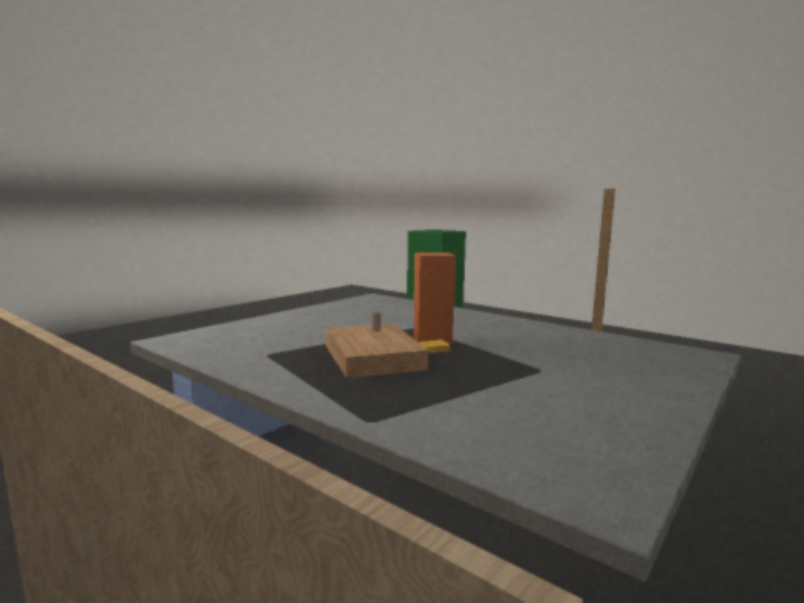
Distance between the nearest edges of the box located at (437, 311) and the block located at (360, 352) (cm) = 3.9 cm
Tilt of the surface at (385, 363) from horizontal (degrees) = 90°
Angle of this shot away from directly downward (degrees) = 78°
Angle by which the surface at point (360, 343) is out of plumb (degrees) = 90°
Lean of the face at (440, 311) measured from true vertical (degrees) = 0°
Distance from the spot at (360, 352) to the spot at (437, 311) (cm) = 24.8 cm
